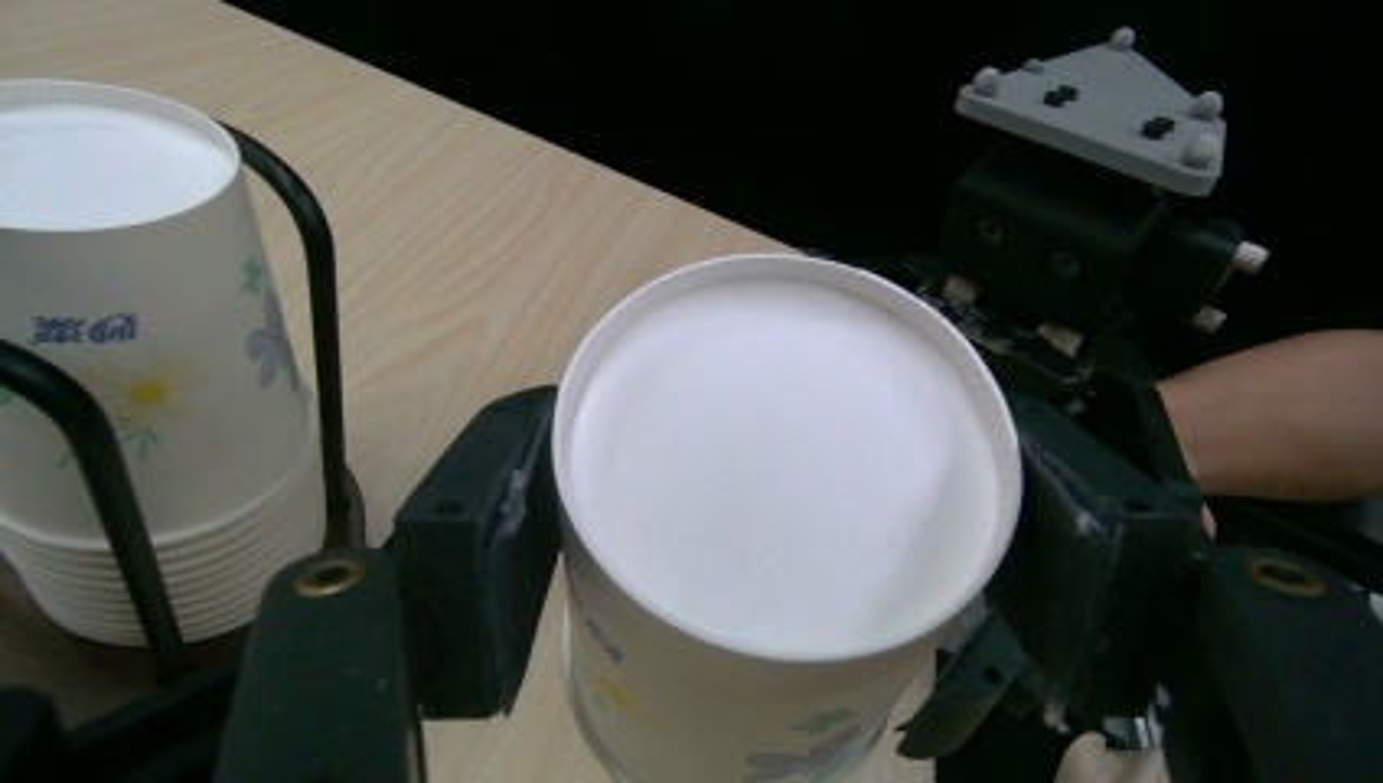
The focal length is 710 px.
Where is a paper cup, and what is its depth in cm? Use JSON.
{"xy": [784, 442], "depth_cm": 8.2}
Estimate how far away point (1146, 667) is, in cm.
7.0
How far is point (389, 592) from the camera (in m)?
0.064
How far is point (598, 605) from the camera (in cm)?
7.7
